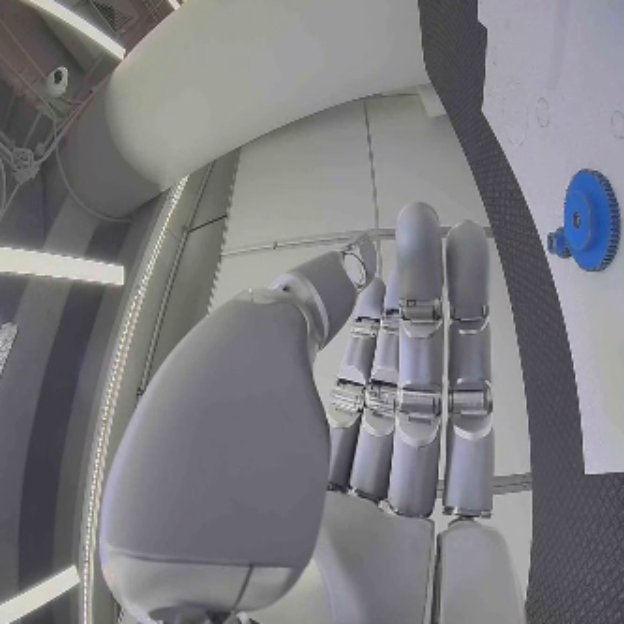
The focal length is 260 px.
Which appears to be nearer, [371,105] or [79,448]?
[79,448]

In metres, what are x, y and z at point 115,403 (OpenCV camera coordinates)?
(-1.184, 0.419, 1.208)

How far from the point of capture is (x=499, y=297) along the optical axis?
858 mm

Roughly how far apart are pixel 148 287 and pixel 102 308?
357mm

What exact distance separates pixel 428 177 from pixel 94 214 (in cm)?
215.6

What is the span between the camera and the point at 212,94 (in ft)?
3.380

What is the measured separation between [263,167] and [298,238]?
0.566m

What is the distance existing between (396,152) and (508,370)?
1.023 m

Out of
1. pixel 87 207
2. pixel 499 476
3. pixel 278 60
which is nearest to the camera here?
pixel 499 476

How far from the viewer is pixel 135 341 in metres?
1.478

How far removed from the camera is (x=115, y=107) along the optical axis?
0.923 metres

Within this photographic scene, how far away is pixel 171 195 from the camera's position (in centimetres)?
153.6

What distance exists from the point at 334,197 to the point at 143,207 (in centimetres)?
135.2

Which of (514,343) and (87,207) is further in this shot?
(87,207)

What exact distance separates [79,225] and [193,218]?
0.948m

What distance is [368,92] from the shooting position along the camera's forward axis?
3.651ft

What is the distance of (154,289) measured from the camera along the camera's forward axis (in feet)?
5.460

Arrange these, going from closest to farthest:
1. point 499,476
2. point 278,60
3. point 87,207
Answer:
point 499,476
point 278,60
point 87,207

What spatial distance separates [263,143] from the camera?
1.597m

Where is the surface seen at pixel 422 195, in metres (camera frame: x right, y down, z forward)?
(0.535, -0.459, 1.139)

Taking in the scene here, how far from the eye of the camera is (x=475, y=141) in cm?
33.8

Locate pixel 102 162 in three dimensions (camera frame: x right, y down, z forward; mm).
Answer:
(-1227, -752, 1121)

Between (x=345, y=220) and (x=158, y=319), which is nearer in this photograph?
(x=345, y=220)
